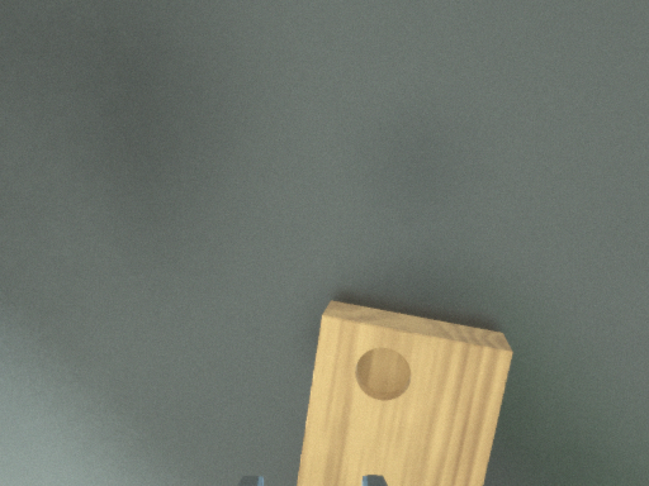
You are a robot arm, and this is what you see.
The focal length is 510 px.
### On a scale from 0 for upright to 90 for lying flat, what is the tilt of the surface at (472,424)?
~90°

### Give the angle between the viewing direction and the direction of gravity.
~13°

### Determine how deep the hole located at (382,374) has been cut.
~0.6 cm

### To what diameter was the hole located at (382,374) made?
~1.9 cm

